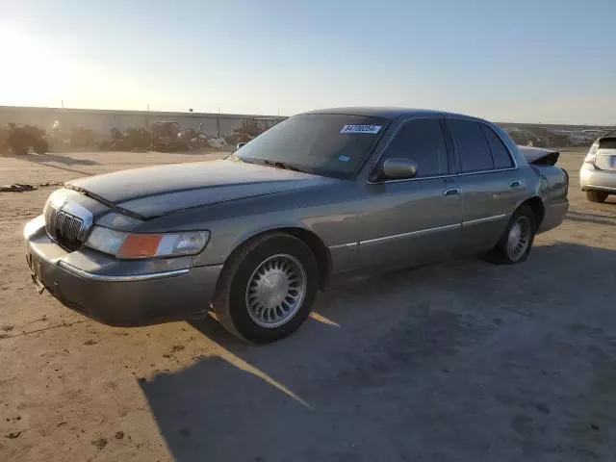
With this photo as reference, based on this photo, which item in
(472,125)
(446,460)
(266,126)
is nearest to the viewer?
(446,460)

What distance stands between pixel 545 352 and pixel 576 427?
0.91 m

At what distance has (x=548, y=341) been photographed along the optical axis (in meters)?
3.67

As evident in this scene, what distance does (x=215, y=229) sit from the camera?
3053 mm

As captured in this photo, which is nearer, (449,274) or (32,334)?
(32,334)

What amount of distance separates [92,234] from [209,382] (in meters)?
1.11

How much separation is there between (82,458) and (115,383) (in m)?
0.66

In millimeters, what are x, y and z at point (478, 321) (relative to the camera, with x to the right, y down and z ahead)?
(1330, 708, 3990)

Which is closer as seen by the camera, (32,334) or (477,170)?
(32,334)

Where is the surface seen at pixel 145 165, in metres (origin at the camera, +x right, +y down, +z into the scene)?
(-5.27, -2.14, 16.64)

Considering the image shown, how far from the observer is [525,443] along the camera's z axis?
2.50 m

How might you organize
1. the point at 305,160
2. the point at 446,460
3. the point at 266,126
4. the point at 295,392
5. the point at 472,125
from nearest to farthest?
the point at 446,460, the point at 295,392, the point at 305,160, the point at 472,125, the point at 266,126

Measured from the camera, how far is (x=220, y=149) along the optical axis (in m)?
30.5

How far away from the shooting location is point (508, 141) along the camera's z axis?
550 centimetres

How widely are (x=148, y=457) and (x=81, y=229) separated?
1.45 meters

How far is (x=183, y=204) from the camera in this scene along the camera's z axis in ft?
10.1

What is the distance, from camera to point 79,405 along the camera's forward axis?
2.68 meters

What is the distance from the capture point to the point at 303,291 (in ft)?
11.8

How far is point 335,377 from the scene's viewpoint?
10.0 ft

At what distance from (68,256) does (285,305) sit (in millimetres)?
1425

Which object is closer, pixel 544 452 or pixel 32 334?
pixel 544 452

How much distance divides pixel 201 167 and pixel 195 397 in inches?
78.2

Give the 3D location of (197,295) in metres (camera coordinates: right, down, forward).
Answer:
(-0.65, 0.38, 3.04)
